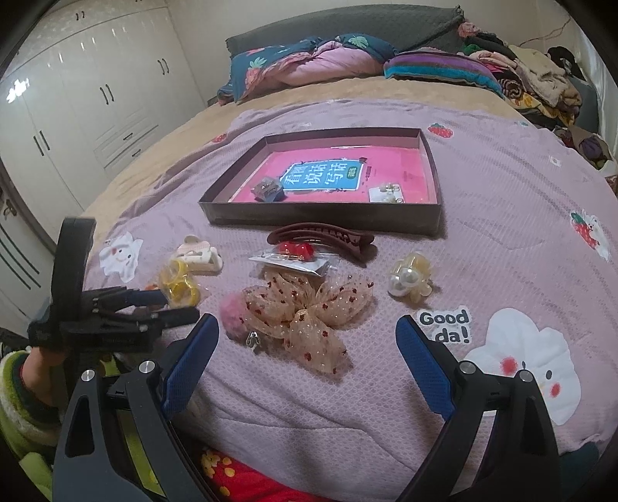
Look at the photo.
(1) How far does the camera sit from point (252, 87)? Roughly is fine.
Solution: 112 centimetres
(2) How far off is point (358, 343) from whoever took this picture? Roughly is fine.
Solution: 17 centimetres
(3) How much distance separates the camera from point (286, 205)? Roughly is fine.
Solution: 25 centimetres
